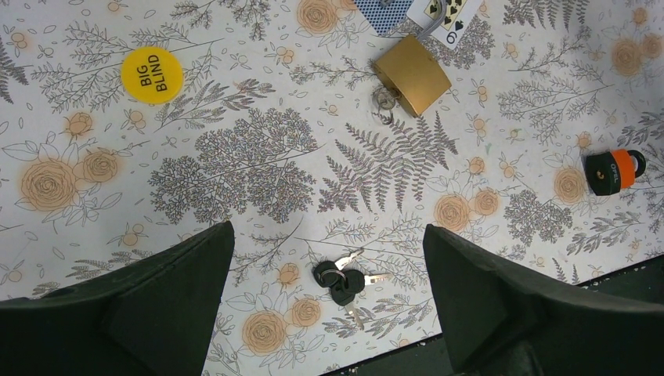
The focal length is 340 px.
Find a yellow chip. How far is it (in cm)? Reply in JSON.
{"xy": [150, 70], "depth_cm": 29.3}
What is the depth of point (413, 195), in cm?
33.6
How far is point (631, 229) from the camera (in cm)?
38.4
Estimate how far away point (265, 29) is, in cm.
31.5
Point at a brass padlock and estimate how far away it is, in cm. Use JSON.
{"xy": [409, 70], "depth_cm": 32.1}
